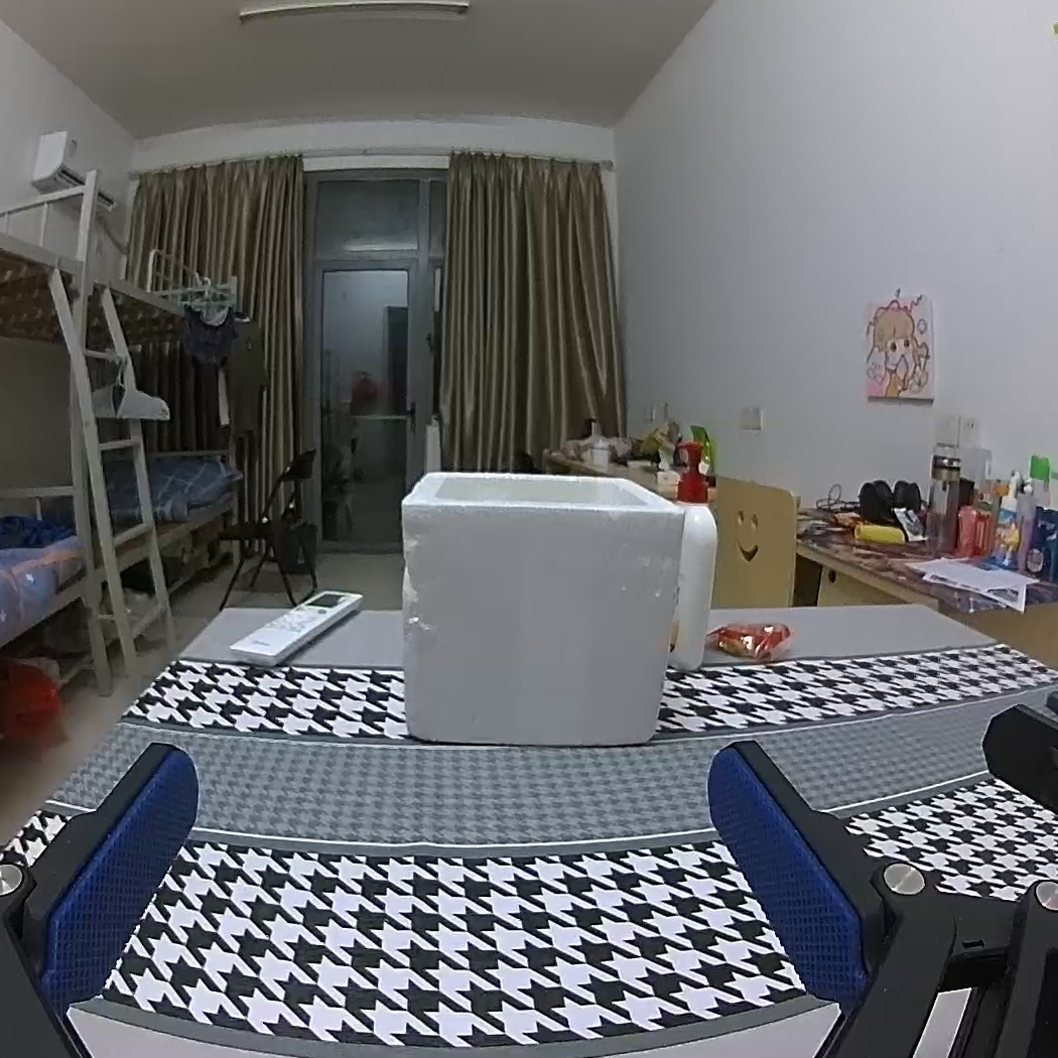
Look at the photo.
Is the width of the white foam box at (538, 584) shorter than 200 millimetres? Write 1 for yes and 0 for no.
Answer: 1
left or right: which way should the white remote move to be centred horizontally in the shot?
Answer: right
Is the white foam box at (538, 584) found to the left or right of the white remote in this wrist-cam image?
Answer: right
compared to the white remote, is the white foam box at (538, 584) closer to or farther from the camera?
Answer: closer
